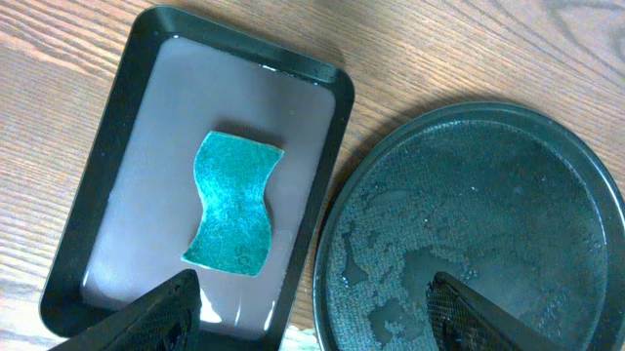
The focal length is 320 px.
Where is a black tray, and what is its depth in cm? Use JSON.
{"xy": [68, 315], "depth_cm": 25.4}
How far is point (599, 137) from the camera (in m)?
0.367
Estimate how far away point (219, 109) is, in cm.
29.4
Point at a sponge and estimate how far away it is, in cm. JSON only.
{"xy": [235, 160], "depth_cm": 26.9}
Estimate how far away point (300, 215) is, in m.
0.307
